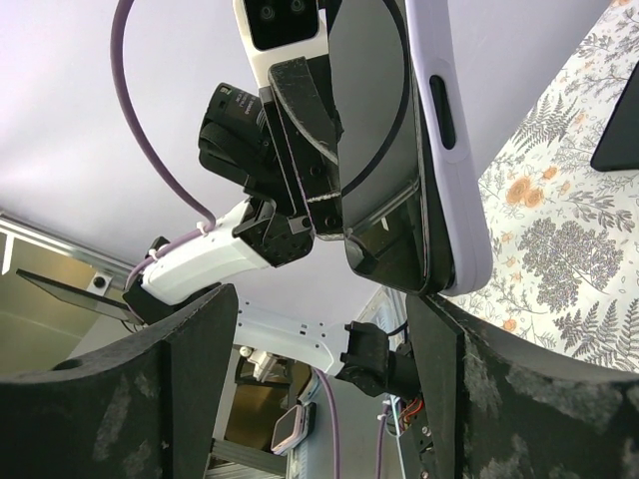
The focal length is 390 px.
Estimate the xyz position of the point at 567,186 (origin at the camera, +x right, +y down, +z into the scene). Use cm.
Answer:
(31.3, -7.4, 49.7)

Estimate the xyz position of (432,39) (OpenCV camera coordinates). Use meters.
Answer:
(0.029, -0.053, 0.101)

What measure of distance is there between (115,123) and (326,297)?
560 millimetres

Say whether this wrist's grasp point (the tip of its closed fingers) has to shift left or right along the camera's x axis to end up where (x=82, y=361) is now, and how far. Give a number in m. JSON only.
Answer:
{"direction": "left", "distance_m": 0.046}

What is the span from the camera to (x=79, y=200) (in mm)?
778

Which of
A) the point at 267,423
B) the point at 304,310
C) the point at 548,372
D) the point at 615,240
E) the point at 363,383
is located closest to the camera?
the point at 548,372

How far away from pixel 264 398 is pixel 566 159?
3326mm

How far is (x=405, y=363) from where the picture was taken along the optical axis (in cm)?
58.6

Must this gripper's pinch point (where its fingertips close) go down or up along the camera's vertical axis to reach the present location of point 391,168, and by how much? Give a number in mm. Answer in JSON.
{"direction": "up", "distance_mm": 43}

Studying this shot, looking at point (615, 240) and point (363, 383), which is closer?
point (615, 240)

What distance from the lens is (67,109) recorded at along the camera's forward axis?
68.7cm

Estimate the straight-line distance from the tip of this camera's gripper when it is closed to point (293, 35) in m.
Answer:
0.165

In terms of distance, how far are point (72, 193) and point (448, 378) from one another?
0.866 meters

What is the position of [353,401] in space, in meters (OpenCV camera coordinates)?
(0.062, 0.320, 0.790)

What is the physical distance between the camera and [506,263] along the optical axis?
1.788ft

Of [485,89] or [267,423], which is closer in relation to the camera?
[485,89]

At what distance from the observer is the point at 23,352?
2638 millimetres

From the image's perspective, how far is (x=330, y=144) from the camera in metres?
0.192

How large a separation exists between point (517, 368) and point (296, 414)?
3.122 feet

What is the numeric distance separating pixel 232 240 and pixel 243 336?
196 millimetres

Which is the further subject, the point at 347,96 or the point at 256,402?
the point at 256,402

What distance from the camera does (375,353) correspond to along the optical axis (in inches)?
21.82

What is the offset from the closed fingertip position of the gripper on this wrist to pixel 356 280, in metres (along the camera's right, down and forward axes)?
(0.078, 0.065, 0.745)

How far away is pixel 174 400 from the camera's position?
0.090m

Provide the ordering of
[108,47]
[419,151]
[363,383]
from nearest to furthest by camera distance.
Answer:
1. [419,151]
2. [363,383]
3. [108,47]

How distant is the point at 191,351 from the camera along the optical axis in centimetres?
10.1

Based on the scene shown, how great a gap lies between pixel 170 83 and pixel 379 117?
65.4 centimetres
